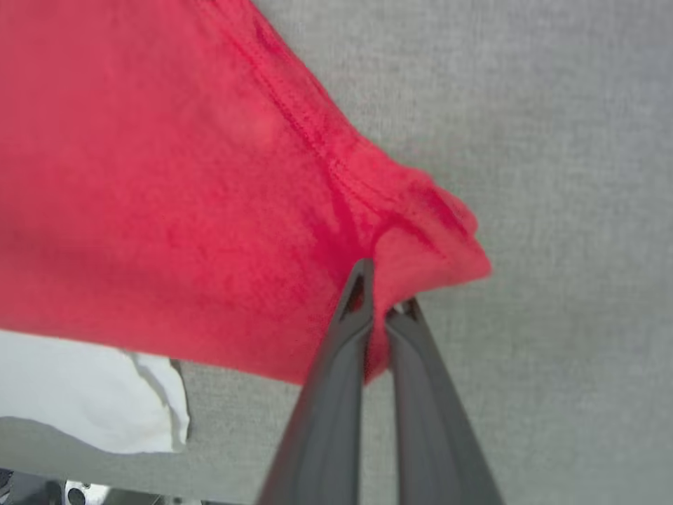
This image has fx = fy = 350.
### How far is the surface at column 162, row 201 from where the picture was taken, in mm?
156mm

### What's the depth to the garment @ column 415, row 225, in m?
0.136m

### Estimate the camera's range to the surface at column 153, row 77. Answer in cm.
14.7cm

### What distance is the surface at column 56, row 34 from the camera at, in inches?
5.8in

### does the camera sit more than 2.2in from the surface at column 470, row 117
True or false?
true

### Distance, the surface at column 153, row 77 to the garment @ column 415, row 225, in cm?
12.5cm

